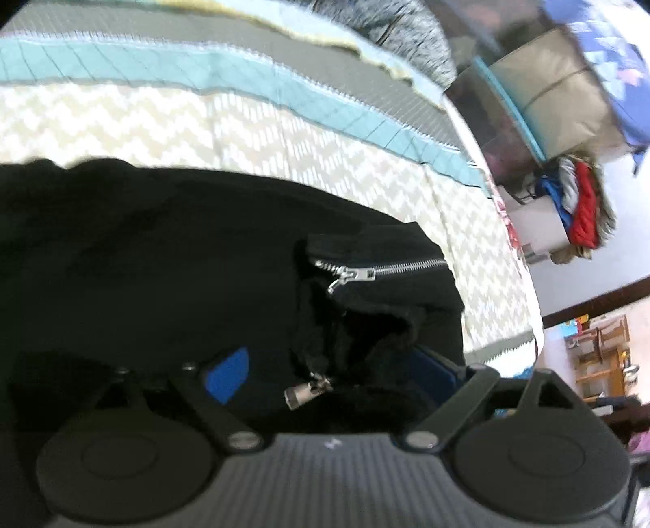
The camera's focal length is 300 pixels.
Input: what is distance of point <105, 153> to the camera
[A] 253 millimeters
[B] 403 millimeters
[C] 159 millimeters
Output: [C]
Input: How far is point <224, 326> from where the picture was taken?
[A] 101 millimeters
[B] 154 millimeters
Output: [B]
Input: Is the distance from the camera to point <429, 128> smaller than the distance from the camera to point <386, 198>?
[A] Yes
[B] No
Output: [B]
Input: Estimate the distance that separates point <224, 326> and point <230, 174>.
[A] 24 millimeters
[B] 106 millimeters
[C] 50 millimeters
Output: [B]
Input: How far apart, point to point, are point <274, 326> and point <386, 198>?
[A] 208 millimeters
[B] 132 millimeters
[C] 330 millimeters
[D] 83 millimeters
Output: [A]
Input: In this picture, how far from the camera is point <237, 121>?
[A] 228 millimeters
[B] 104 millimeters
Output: [A]
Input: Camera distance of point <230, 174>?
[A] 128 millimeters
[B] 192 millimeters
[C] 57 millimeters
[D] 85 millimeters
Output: [B]
